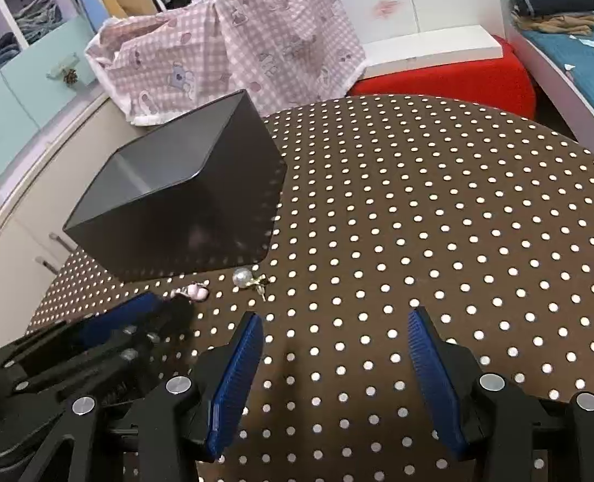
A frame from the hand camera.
**Question:** How much distance separates the camera from pixel (415, 383) (centimeters)?
**Answer:** 12.0 cm

**Question:** Give the depth of pixel (563, 20) relative to the camera. Measure in centimeters.
**Answer:** 69.1 cm

**Question:** Identify the one closer to the camera: pixel (590, 100) or pixel (198, 289).
**Answer:** pixel (198, 289)

